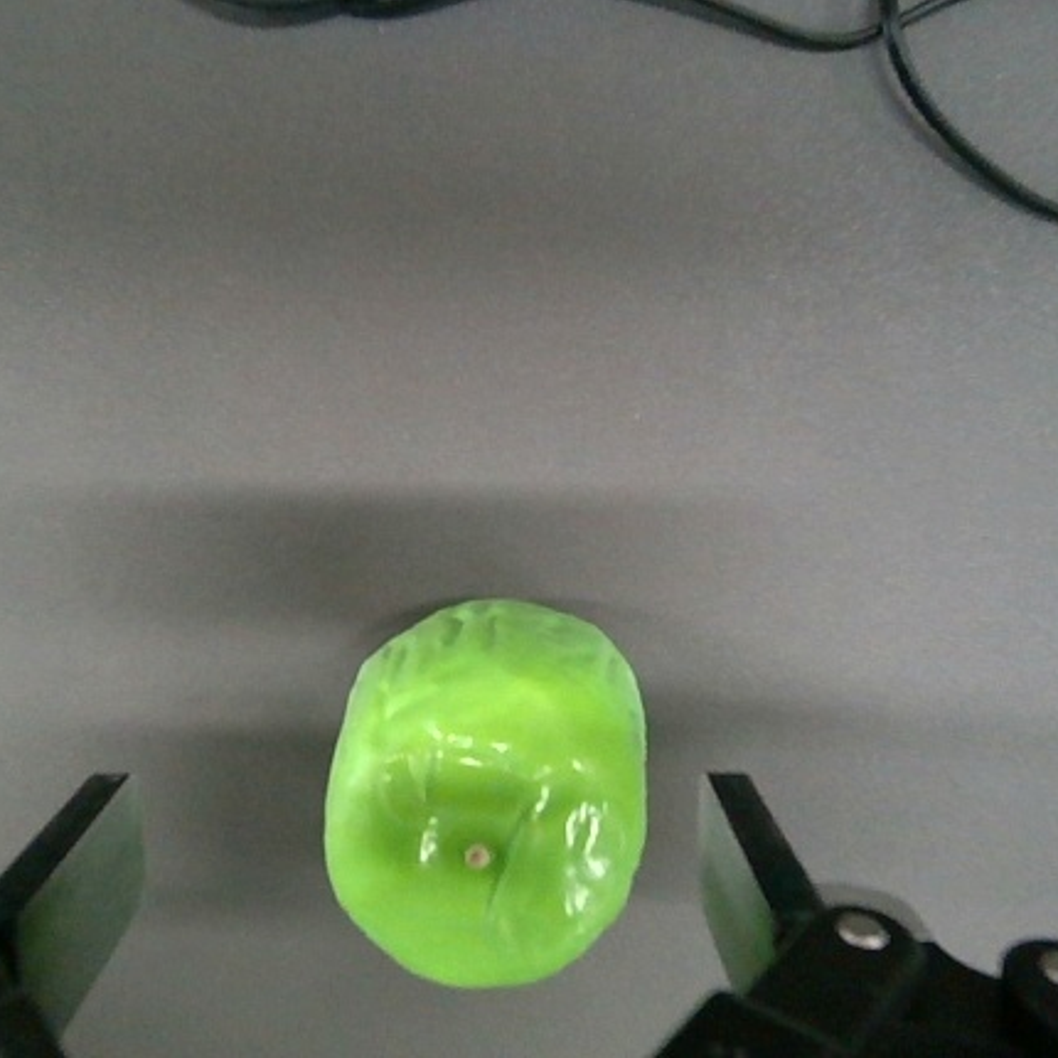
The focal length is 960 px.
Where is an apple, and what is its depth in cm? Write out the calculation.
Location: (493, 825)
Endpoints: (326, 794), (645, 794)
Span in the image = 645 - 326 = 319 px
True span ≈ 6.1 cm
Depth = focal length * true span / span in the image = 960 * 6.1 / 319 = 18.4 cm
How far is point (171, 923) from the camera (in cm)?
24.9
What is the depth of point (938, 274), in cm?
22.1
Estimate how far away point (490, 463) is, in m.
0.232
